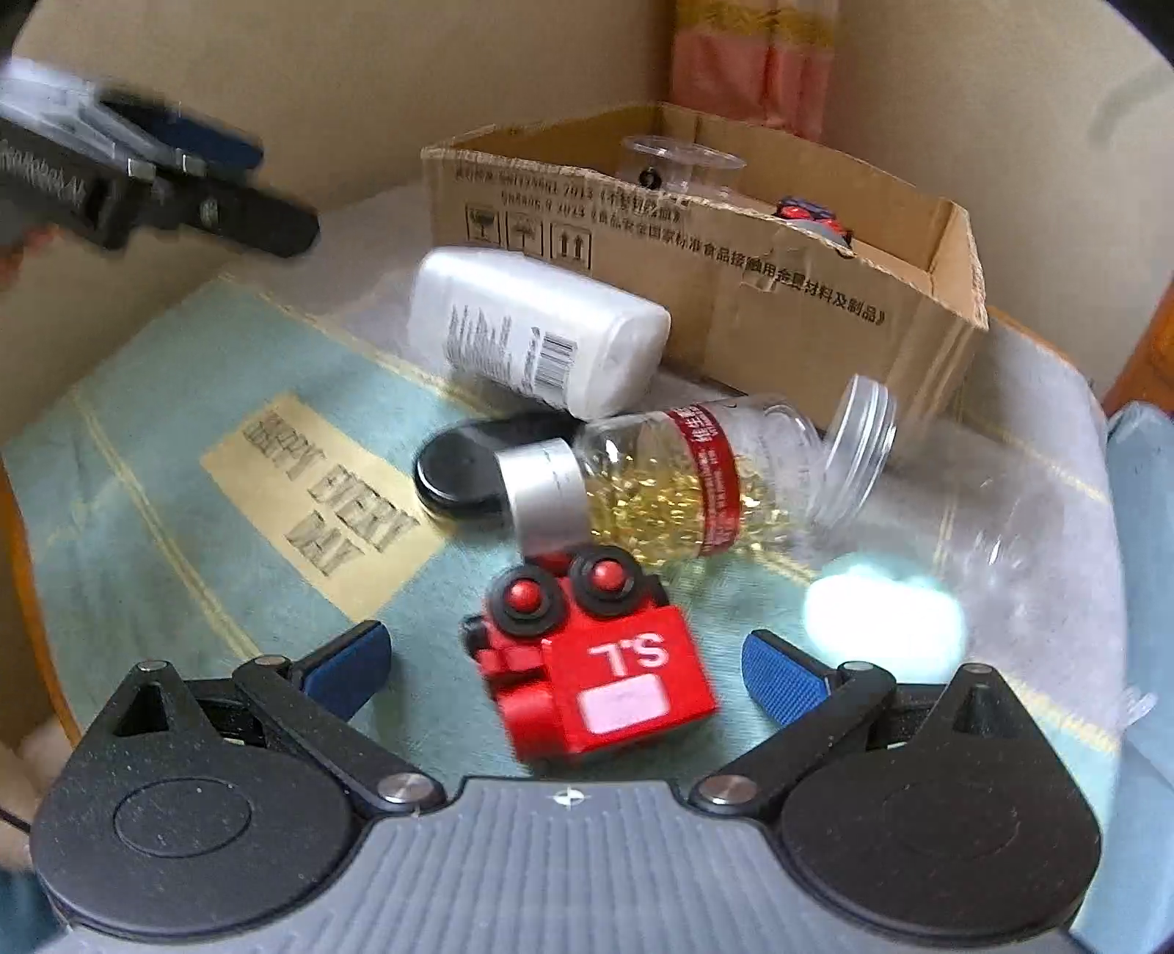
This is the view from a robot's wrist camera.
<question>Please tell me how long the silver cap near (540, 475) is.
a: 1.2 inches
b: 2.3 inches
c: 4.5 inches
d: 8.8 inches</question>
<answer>a</answer>
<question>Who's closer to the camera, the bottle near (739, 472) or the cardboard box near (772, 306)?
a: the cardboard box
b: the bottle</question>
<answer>b</answer>
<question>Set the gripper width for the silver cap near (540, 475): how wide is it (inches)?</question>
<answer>0.8 inches</answer>
